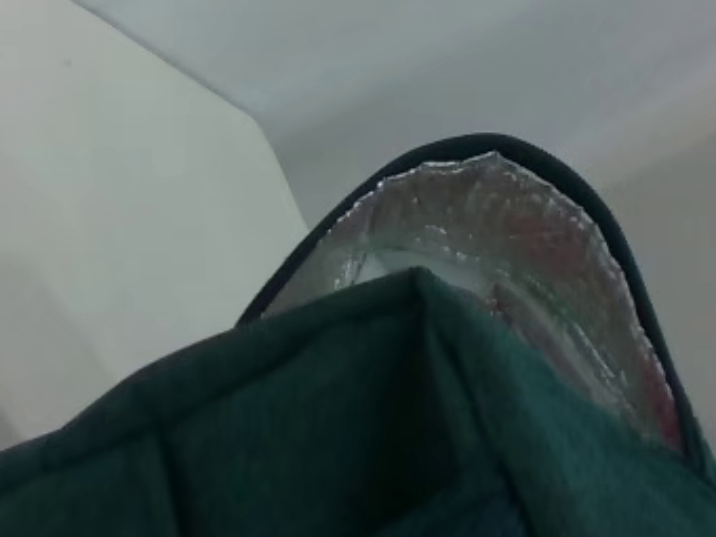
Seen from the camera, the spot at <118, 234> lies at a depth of 54.9 cm.
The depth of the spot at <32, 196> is 48.3 cm.
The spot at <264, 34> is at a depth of 75.4 cm.
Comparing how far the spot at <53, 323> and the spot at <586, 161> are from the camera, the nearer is the spot at <53, 323>.
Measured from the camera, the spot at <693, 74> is 122.6 cm away.
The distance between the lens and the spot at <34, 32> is 55.8 cm.
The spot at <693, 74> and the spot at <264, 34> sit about 59.9 cm from each other.
